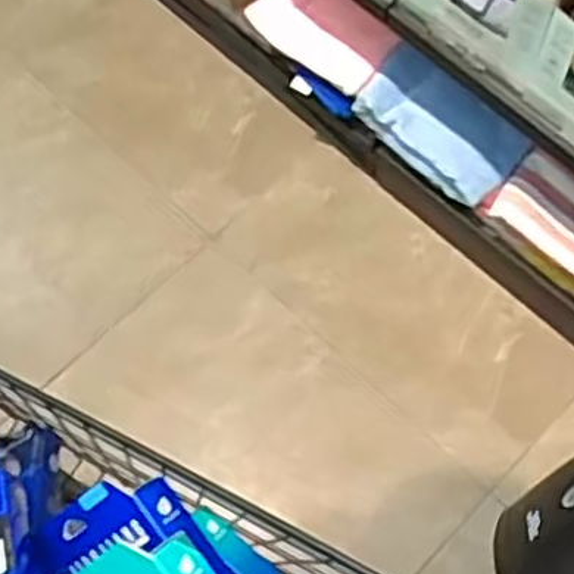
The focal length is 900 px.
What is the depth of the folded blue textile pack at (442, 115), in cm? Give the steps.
Edges: (374, 75), (505, 181)
Actual size ≈ 23.6 cm
Size in the image = sqrt((505 - 374)^2 + (181 - 75)^2) = 169 px
Depth = focal length * actual size / size in the image = 900 * 23.6 / 169 = 125.7 cm
